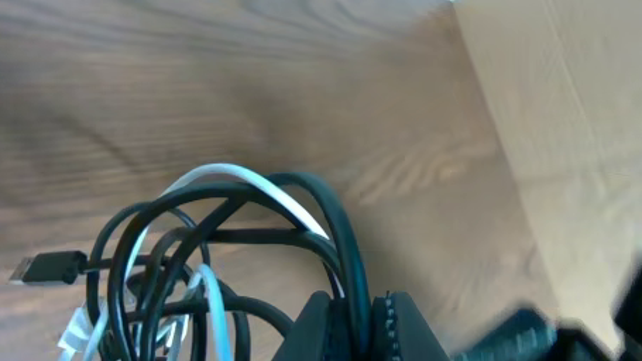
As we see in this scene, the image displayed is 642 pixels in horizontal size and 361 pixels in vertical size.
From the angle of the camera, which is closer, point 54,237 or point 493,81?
point 54,237

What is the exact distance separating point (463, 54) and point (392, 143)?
379 mm

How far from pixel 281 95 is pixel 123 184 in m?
0.21

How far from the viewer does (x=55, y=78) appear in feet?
1.18

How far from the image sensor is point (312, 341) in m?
0.07

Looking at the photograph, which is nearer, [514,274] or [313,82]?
[313,82]

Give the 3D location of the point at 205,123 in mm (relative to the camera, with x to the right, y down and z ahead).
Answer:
(-108, -54, 440)

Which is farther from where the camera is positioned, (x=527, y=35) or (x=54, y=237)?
(x=527, y=35)

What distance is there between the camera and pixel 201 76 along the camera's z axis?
0.45 meters

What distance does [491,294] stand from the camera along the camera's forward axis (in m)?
0.72

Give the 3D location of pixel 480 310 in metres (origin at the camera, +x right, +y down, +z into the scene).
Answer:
(0.241, 0.197, 0.681)

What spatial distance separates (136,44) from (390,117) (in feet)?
1.18

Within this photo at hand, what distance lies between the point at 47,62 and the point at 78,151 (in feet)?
0.23

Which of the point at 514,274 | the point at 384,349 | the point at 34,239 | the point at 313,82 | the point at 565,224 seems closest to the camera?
the point at 384,349

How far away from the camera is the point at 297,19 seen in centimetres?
57.1

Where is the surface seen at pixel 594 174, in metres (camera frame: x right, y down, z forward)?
(0.496, -0.011, 0.787)

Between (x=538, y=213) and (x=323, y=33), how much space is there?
0.57m

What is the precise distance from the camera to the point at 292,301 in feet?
1.49

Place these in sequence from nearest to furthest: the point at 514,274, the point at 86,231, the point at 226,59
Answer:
1. the point at 86,231
2. the point at 226,59
3. the point at 514,274

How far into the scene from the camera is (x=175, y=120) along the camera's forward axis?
1.379ft

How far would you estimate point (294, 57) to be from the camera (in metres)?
0.55

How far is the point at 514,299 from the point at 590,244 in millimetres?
198

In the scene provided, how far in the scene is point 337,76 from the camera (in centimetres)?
59.7
